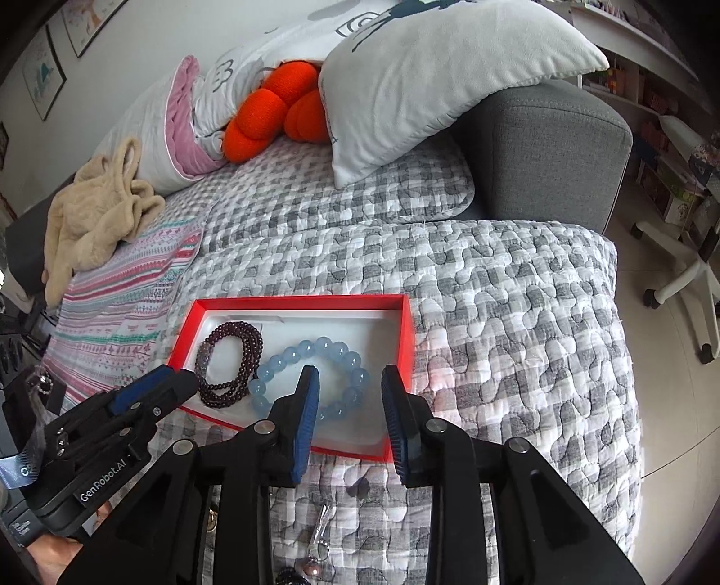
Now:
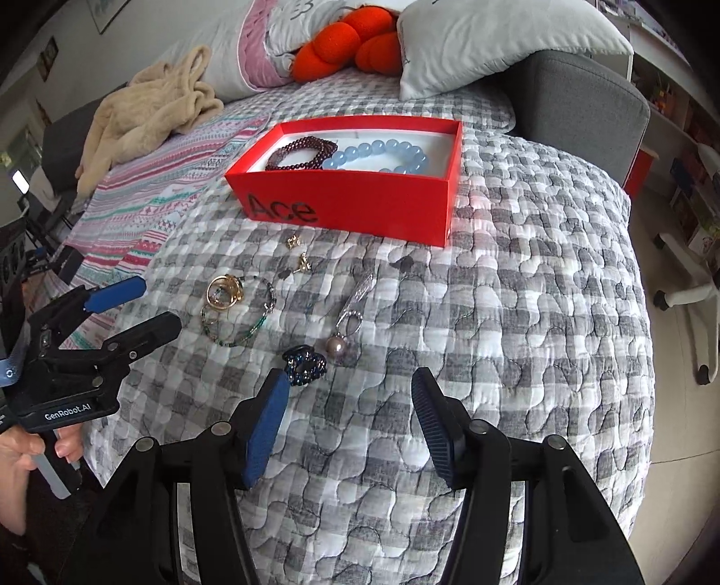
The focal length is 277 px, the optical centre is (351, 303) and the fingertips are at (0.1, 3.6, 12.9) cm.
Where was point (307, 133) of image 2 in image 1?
[229, 314]
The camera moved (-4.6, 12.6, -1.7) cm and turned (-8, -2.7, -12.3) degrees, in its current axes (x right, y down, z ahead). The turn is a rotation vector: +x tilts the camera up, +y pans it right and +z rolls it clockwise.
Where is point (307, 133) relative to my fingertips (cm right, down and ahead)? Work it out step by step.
In image 1: (229, 314)
Lens distortion: too large to triangulate
Depth ≈ 23.4 cm
Right of the camera ≈ -4.4 cm
Down from the camera ≈ -16.9 cm
From the fingertips = (right, down, depth) - fingertips = (-4.4, -16.9, 23.4) - (0.1, 3.6, 12.9) = (-4.5, -20.5, 10.5) cm
Would the fingertips close on that exact spot? no
